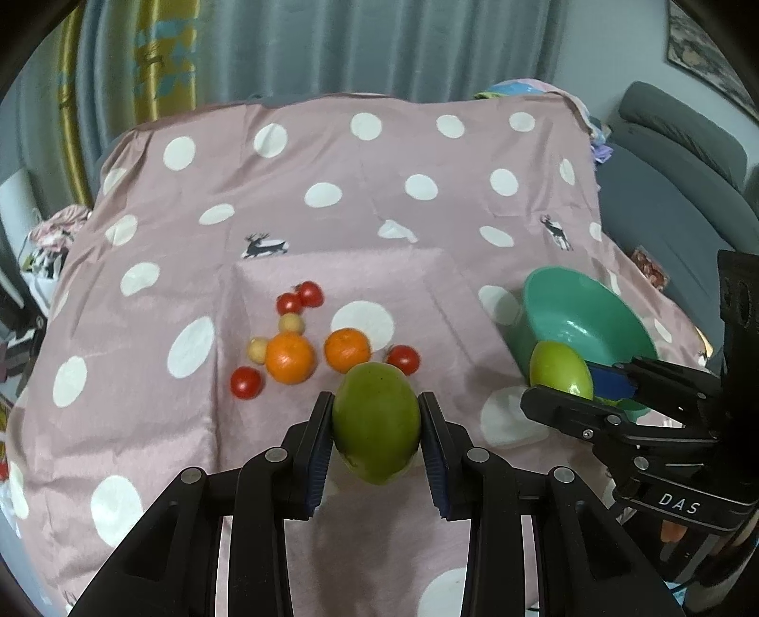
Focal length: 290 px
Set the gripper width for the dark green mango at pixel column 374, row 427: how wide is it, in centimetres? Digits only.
3.1
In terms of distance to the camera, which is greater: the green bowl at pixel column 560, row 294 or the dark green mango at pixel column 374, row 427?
green bowl
